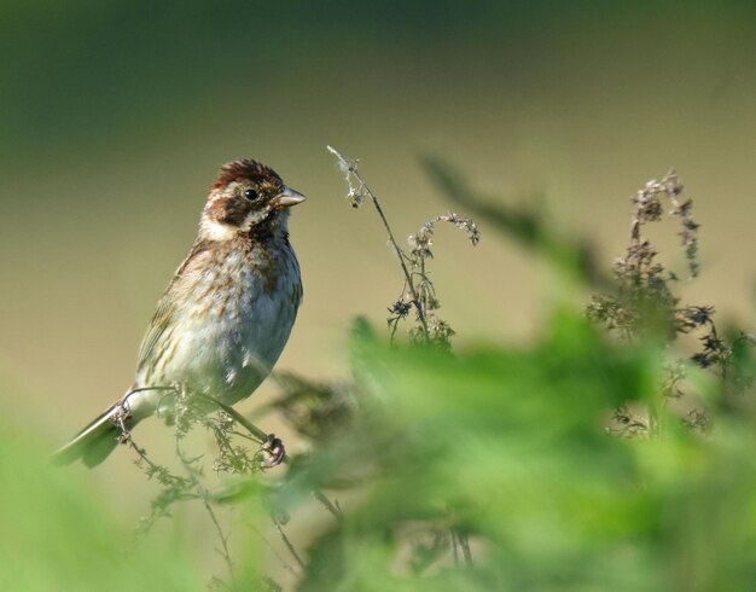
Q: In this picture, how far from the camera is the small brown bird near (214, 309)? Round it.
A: approximately 31 inches
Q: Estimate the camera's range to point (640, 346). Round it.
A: approximately 15 inches
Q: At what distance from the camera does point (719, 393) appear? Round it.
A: approximately 15 inches
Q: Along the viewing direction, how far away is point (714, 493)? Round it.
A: approximately 14 inches
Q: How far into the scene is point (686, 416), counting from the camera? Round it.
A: approximately 15 inches
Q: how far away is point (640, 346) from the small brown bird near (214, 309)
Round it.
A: approximately 17 inches
